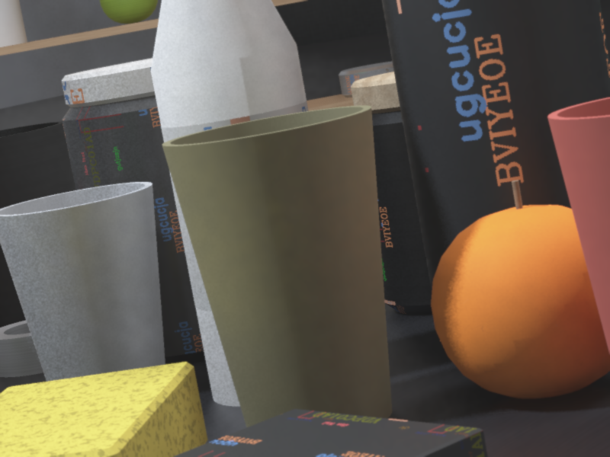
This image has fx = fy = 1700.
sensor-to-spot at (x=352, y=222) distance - 603 mm
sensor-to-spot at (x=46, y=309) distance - 711 mm
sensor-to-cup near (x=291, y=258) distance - 595 mm
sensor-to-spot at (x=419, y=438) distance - 494 mm
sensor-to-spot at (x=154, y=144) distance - 766 mm
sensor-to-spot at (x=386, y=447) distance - 491 mm
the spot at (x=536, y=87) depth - 667 mm
